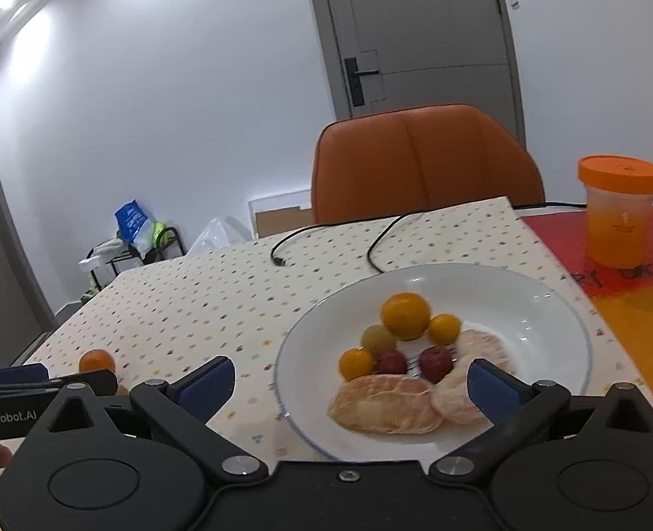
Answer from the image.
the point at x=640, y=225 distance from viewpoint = 26.8 centimetres.
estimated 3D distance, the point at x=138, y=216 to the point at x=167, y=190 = 22.3 centimetres.
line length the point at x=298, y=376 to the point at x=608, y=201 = 33.1 centimetres.
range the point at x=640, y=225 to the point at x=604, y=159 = 8.5 centimetres.
